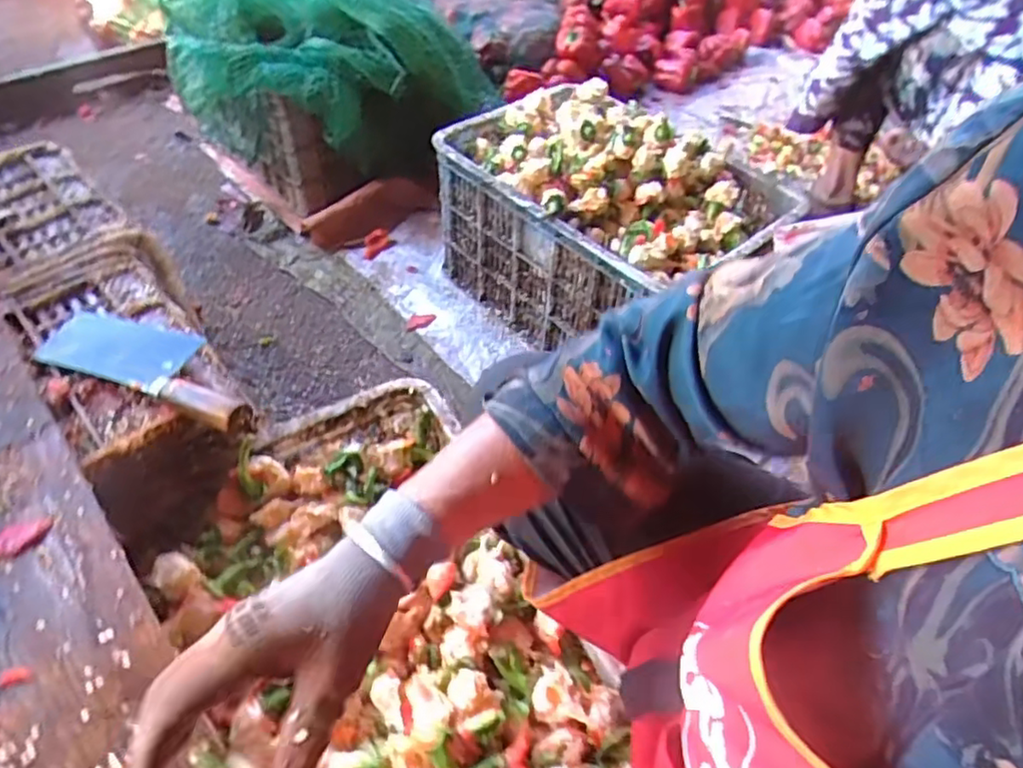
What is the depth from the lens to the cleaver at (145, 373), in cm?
63.2
